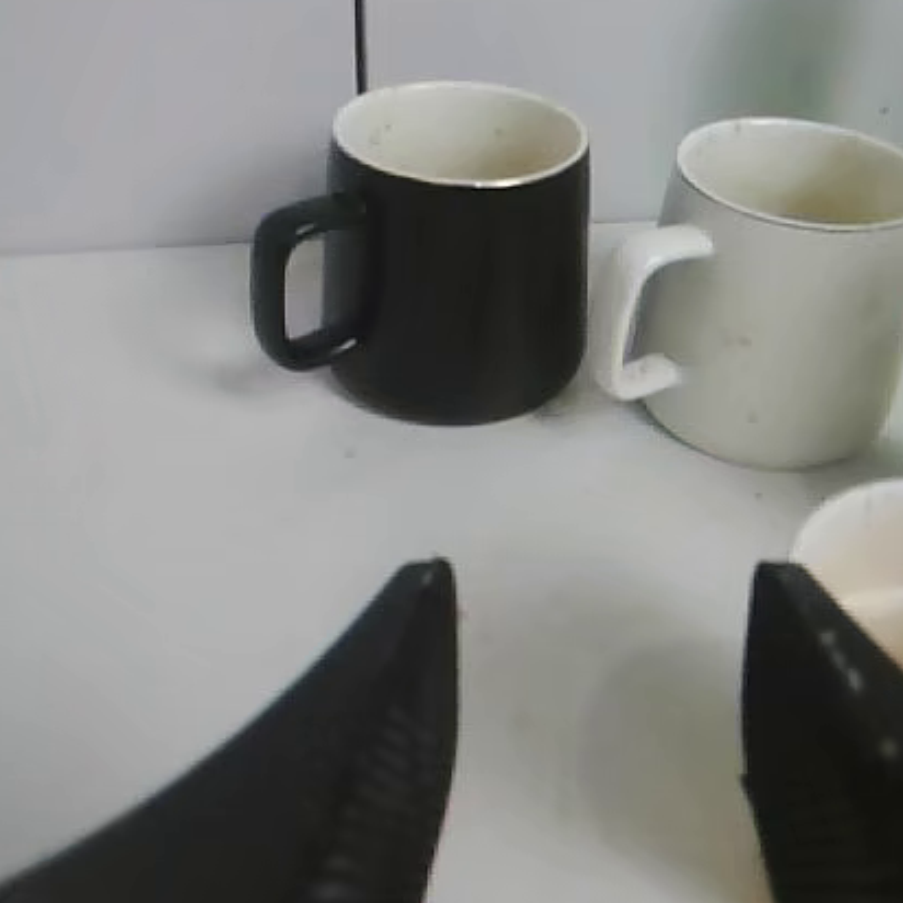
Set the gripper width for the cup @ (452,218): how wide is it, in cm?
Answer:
Somewhere near 10.5 cm.
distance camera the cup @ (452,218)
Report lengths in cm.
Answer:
Close to 31.3 cm.
